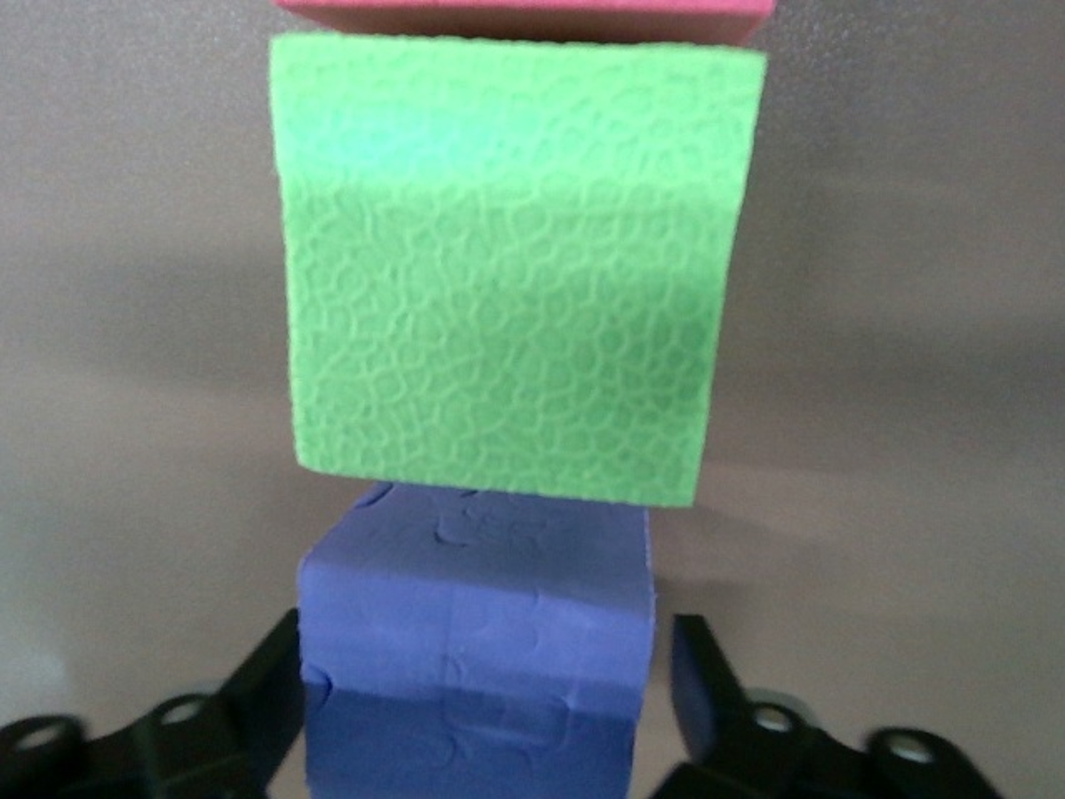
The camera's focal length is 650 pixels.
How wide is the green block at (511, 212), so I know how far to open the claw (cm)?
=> About 5.6 cm.
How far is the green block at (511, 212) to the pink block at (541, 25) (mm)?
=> About 23 mm.
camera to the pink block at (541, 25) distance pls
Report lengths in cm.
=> About 7.8 cm.
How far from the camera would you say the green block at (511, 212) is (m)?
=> About 0.080 m.
